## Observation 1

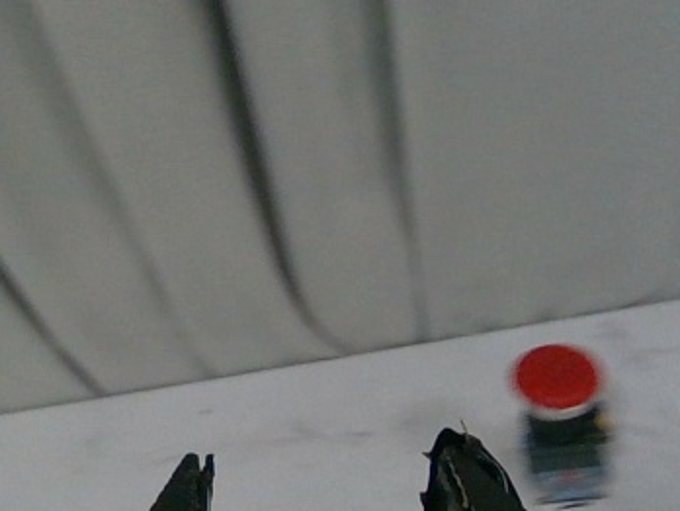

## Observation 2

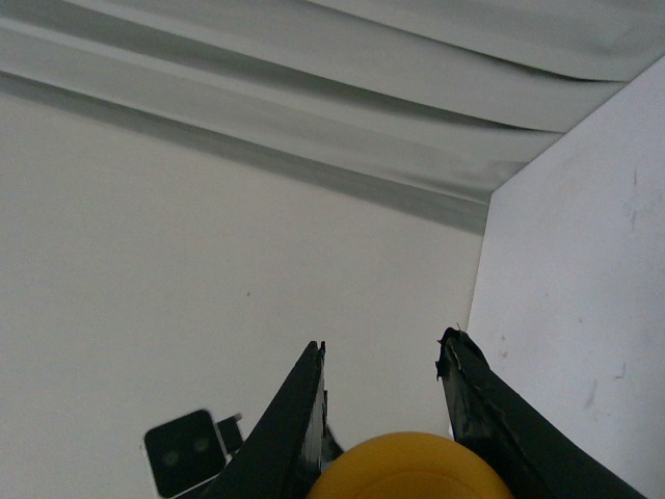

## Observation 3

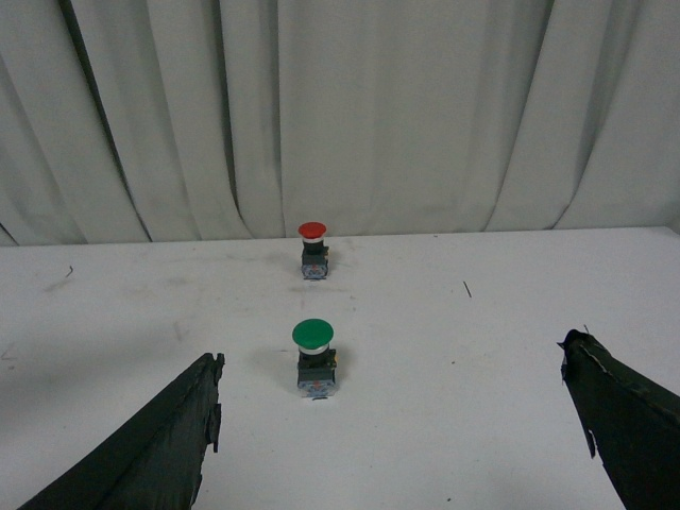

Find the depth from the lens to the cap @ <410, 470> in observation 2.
0.064 m
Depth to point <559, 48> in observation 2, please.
0.458 m
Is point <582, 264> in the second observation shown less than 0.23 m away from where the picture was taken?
no
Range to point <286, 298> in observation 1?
0.461 m
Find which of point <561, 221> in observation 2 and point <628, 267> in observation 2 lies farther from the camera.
point <561, 221> in observation 2
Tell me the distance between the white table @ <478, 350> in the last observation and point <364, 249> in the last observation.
0.264 m
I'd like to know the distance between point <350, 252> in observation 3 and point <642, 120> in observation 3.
0.454 m
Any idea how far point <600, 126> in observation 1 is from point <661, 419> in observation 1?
0.153 m
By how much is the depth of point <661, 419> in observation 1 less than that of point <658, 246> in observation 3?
0.241 m
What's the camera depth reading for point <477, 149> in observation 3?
0.624 m
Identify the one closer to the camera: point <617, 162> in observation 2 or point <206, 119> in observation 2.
point <617, 162> in observation 2
